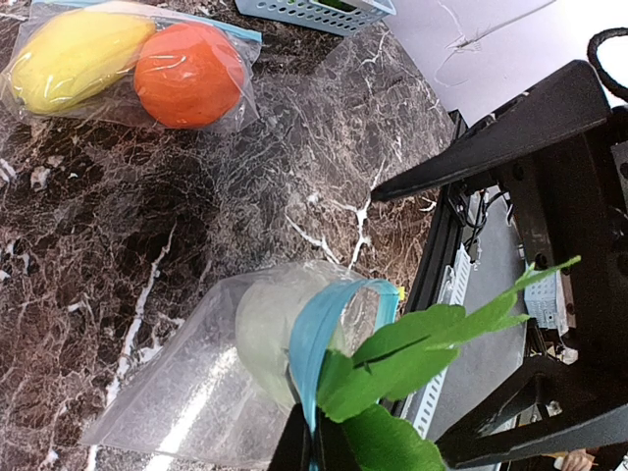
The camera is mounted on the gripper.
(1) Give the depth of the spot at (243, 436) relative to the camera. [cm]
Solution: 21.1 cm
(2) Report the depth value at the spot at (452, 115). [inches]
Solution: 26.3 in
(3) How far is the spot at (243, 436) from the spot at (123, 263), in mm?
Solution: 146 mm
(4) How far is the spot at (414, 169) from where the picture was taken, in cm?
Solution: 8.4 cm
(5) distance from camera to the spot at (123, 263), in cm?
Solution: 18.8 cm
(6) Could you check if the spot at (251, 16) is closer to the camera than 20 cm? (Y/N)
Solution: N
